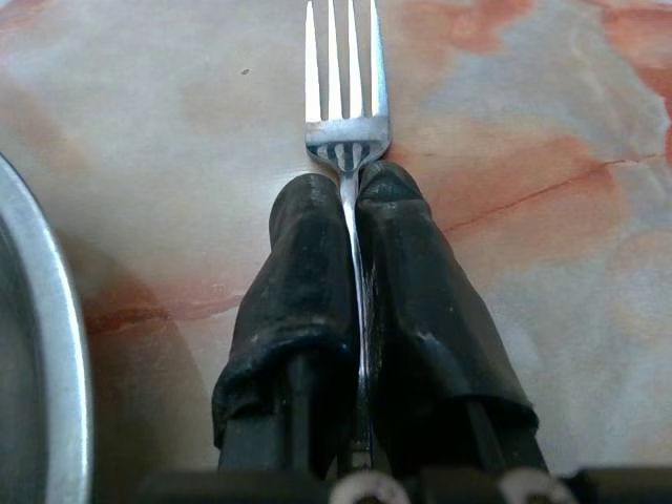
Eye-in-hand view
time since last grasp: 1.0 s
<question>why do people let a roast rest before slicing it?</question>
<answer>resting helps the meat hold onto its juices when it's cut.</answer>
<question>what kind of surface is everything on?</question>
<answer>a marble-patterned surface, pale with reddish-orange patches</answer>
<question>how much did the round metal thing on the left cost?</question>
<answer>can't tell its price from a photo.</answer>
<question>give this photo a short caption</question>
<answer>black gripper fingers holding a silver fork</answer>
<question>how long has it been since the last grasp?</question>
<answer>1.0 s</answer>
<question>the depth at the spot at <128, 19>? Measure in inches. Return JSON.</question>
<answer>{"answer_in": 5.6}</answer>
